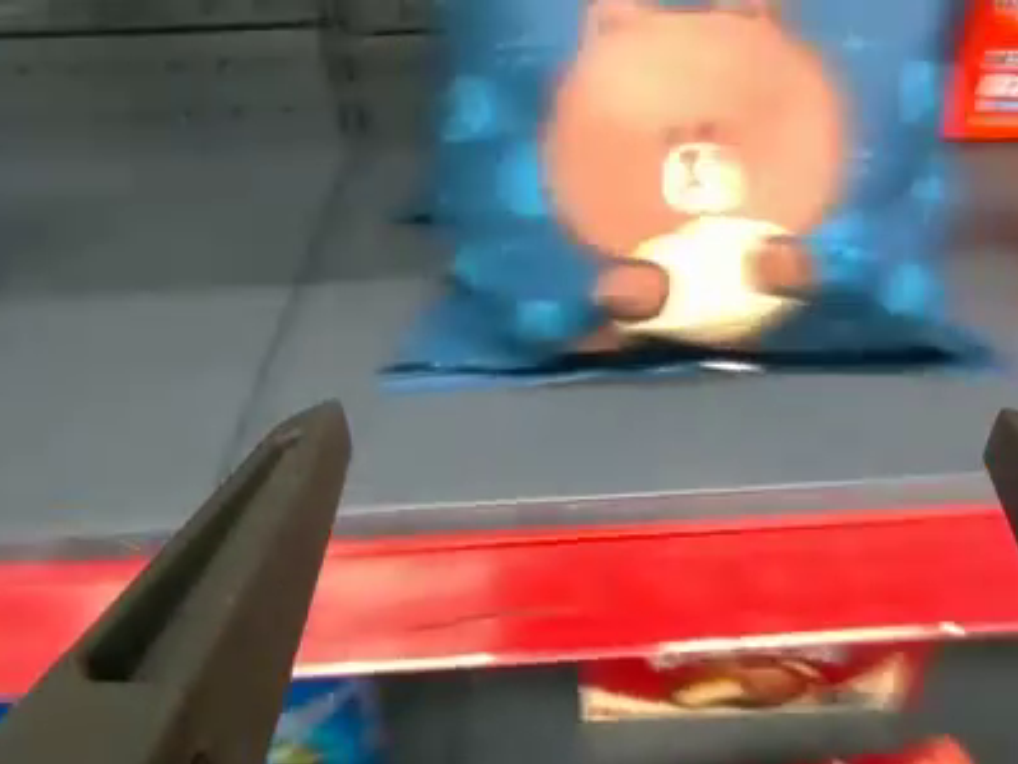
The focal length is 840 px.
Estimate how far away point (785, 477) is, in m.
0.247
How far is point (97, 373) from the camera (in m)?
0.294
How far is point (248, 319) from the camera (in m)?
0.318
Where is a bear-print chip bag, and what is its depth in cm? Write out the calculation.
Pixel: (696, 182)
Endpoints: (436, 191), (948, 191)
Span in the image = 948 − 436 = 512 px
Physical span ≈ 15.9 cm
Distance from the camera = focal length × physical span ÷ span in the image = 840 × 15.9 ÷ 512 = 26.1 cm
